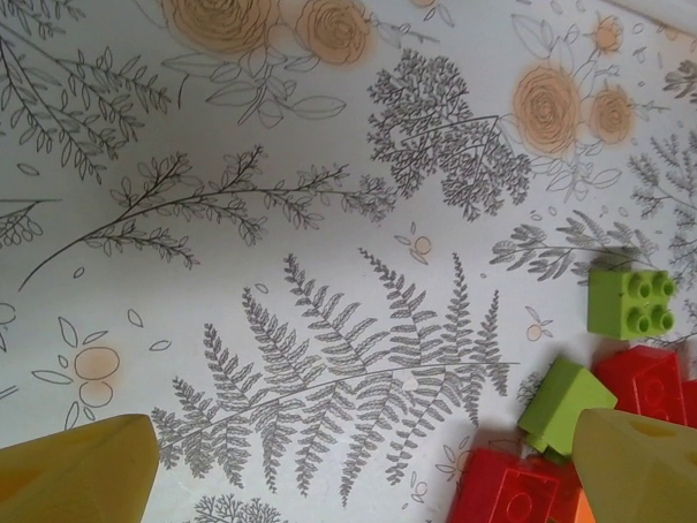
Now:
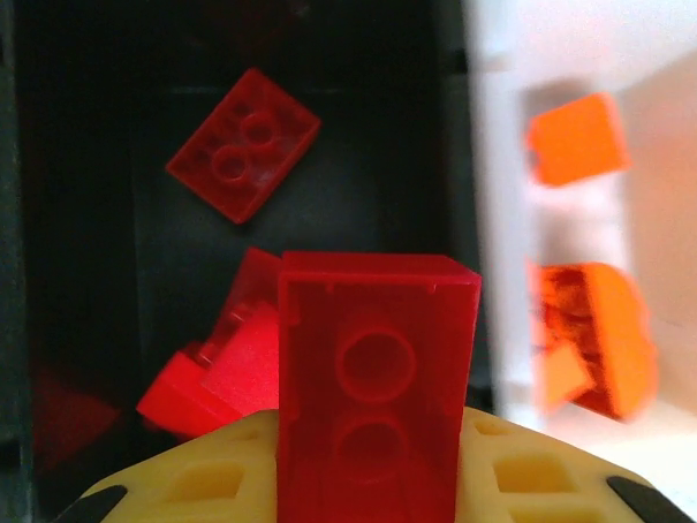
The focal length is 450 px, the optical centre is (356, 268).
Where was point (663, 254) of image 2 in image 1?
out of view
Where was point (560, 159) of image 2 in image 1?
out of view
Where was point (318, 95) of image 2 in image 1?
out of view
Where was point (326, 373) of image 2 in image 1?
moved
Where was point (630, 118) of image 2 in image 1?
out of view
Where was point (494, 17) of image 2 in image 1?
out of view
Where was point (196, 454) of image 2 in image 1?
on the gripper
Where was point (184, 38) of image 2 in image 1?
out of view
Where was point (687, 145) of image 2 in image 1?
out of view
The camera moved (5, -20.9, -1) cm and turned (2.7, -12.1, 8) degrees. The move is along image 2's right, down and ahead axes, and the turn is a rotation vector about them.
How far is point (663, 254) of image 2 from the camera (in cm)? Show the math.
Same point in image 1: out of view, so can't triangulate
Estimated depth ≈ 19.3 cm
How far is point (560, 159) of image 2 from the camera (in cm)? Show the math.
Same point in image 1: out of view, so can't triangulate
Estimated depth ≈ 18.8 cm
